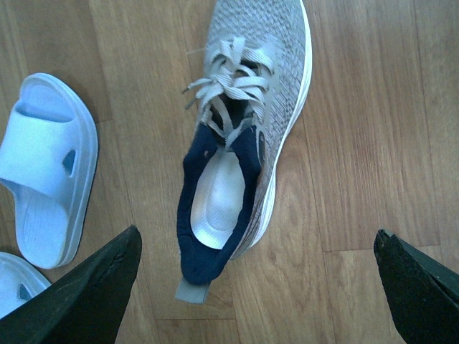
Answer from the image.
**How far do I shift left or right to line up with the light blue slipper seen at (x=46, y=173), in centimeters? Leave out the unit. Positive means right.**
-20.4

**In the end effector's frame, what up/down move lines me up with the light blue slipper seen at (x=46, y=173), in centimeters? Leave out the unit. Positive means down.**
8.0

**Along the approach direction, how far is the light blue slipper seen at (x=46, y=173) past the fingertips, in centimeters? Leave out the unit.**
18.8

